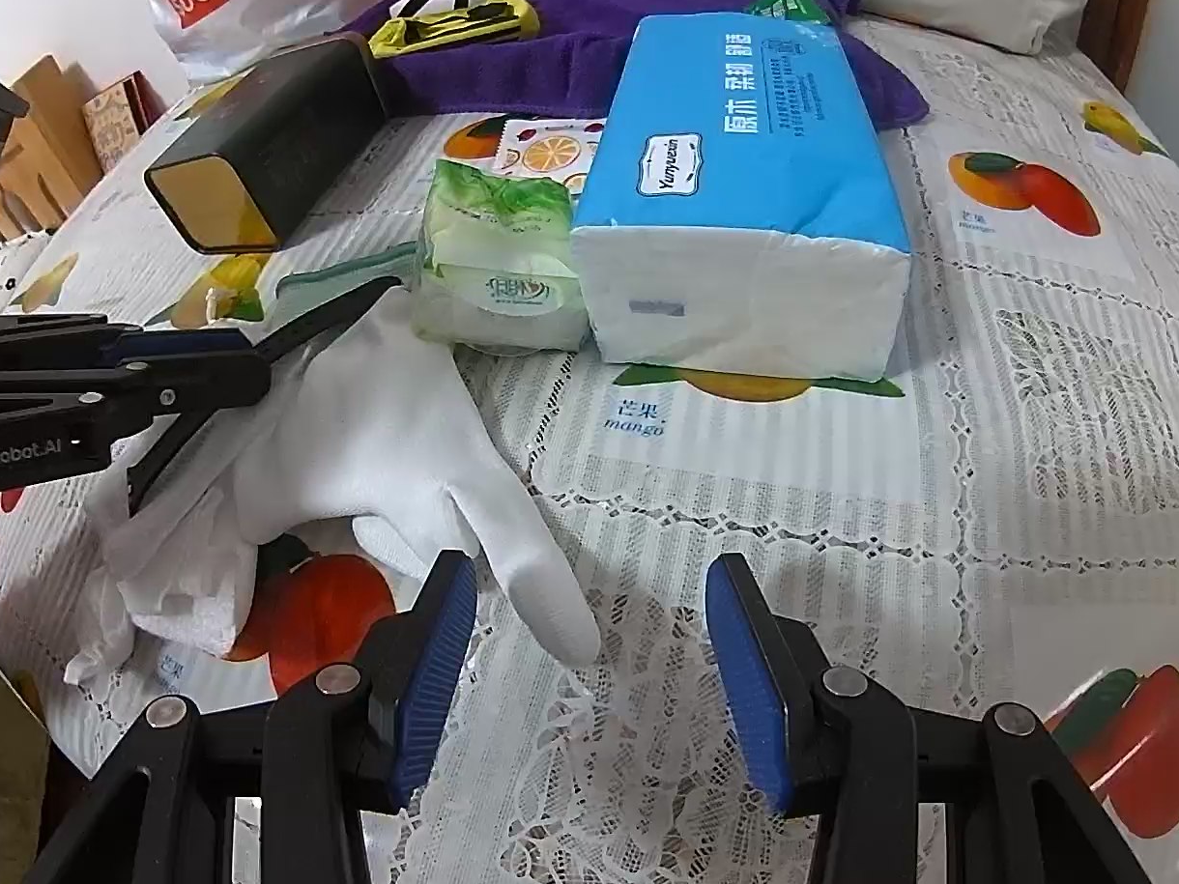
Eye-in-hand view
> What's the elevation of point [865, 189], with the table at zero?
56 millimeters.
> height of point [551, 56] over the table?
33 millimeters.
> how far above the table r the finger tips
19 millimeters.
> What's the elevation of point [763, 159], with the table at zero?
57 millimeters.
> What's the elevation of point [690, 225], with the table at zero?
54 millimeters.
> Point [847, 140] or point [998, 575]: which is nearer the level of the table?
Point [998, 575].
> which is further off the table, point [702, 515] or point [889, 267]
Point [889, 267].
